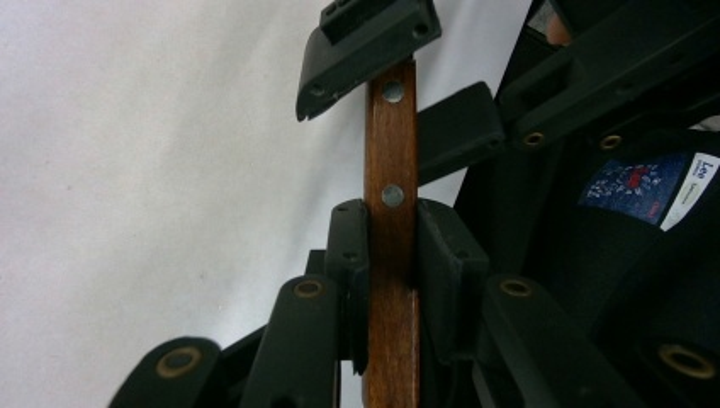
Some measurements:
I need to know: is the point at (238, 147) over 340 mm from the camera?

No.

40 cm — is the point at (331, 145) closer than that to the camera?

Yes.

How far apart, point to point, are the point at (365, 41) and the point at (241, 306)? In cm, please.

They're about 11.3 cm apart.

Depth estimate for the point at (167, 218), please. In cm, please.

Somewhere near 14.0 cm.

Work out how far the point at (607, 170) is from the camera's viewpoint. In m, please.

The point at (607, 170) sits about 0.222 m away.

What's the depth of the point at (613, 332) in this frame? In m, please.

0.202 m, roughly.

